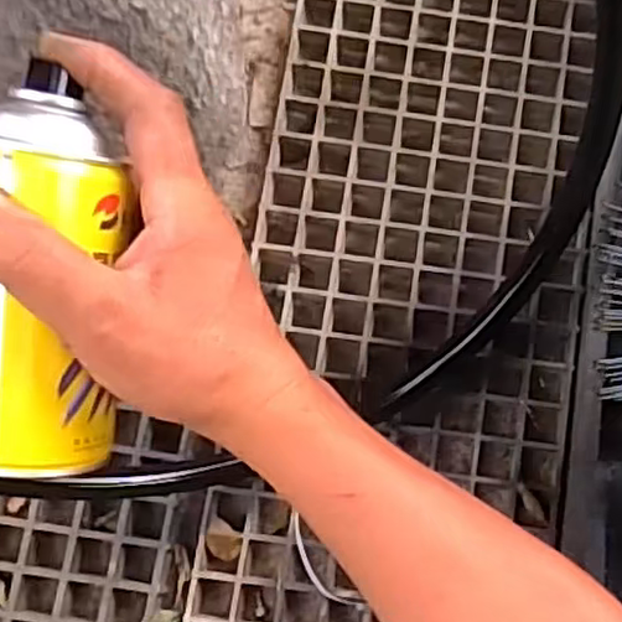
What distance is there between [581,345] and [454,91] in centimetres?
29.2

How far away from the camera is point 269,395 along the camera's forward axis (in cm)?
32.1

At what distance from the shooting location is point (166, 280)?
0.32 meters

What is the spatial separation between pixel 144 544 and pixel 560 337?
1.432 feet

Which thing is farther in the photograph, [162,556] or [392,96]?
[392,96]

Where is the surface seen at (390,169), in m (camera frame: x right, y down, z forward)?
(0.083, -0.139, 0.800)

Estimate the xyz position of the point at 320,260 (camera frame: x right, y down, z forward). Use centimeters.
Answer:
(1.3, -4.7, 78.7)

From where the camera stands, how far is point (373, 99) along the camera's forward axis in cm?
84.8

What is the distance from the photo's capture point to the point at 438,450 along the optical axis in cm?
72.2

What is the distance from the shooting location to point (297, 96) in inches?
32.37

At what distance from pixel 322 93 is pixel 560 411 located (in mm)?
400

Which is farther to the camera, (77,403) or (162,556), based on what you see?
(162,556)

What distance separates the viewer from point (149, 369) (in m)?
0.31

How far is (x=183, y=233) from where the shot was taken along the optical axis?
32.0 centimetres

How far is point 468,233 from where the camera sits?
0.78m

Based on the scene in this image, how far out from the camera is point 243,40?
2.814 feet

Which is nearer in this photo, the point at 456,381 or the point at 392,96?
the point at 456,381

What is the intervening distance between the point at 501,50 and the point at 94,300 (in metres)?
0.64

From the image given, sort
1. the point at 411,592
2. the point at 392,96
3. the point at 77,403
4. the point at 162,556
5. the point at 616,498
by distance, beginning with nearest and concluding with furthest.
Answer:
the point at 411,592 → the point at 77,403 → the point at 616,498 → the point at 162,556 → the point at 392,96

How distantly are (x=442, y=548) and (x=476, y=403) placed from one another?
44.5cm

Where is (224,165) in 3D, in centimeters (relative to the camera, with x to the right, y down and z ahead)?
(-8.0, -14.1, 82.9)

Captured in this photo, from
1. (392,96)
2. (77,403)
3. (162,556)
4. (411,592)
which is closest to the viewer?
(411,592)

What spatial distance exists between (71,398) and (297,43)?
0.60 meters
